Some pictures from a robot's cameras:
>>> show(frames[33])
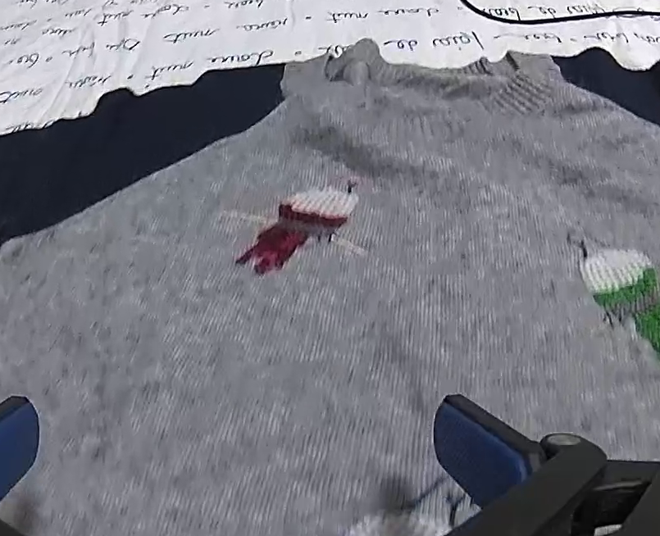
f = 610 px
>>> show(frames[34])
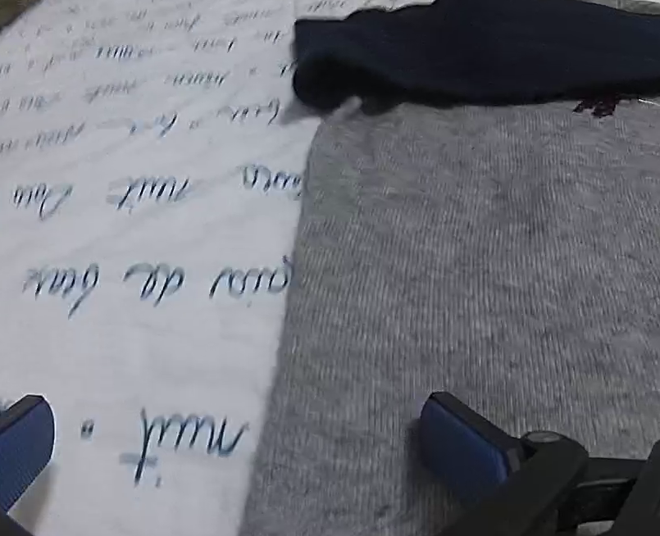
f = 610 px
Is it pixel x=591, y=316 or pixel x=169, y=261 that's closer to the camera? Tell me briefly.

Pretty sure it's pixel x=591, y=316.

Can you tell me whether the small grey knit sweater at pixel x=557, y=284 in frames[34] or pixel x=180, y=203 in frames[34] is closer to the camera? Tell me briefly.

The small grey knit sweater at pixel x=557, y=284 in frames[34] sits closer.

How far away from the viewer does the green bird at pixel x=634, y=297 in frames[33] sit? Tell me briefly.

Maybe 22.3 centimetres.

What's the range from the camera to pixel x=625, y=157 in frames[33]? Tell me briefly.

Its depth is about 29.2 centimetres.

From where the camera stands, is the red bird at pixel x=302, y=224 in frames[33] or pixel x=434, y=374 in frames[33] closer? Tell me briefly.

Pixel x=434, y=374 in frames[33] is closer.

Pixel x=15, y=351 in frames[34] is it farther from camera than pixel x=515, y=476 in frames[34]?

Yes

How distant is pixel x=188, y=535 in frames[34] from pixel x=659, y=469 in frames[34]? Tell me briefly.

About 11.0 centimetres, straight-line.

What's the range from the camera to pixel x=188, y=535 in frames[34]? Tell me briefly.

Around 14.1 centimetres.

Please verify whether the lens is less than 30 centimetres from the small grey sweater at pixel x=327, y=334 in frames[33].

Yes

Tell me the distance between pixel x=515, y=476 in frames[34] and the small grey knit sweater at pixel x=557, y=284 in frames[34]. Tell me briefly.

Estimated: 10.1 centimetres.

